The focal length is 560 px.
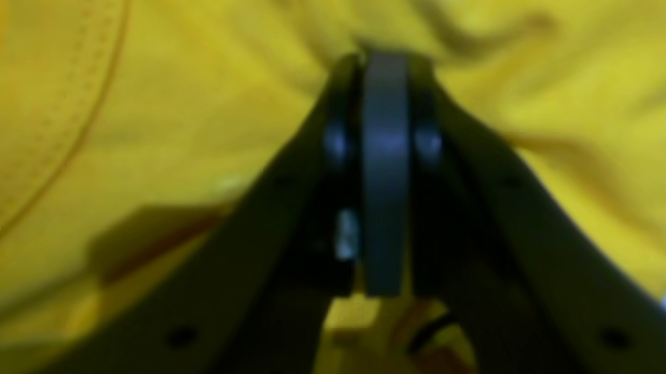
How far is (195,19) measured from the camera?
0.123 metres

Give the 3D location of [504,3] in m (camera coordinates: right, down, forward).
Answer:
(0.035, -0.037, 0.109)

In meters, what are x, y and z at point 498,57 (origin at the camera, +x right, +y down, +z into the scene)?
(0.035, -0.028, 0.114)

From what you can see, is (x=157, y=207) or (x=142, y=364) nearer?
(x=142, y=364)

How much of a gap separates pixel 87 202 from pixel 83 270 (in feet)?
0.047

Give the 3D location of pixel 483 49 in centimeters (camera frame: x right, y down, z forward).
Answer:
(3.2, -2.9, 11.3)

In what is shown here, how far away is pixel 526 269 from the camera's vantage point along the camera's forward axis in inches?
2.58

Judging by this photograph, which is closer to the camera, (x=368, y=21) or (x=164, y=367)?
(x=164, y=367)

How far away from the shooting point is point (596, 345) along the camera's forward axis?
0.055 meters

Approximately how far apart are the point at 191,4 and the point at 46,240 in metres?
0.058

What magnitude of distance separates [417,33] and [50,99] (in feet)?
0.253

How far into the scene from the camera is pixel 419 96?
0.096 metres

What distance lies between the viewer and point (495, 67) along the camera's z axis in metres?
0.115

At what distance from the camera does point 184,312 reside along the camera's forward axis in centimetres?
6.4

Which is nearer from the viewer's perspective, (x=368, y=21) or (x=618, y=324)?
(x=618, y=324)

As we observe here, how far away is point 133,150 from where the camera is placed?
0.129 m

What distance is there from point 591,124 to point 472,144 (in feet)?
0.140

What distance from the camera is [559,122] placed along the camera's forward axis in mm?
115

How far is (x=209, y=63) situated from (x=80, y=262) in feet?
0.165

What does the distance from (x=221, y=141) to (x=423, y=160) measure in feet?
0.176

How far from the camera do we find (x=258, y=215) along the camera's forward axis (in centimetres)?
7.9
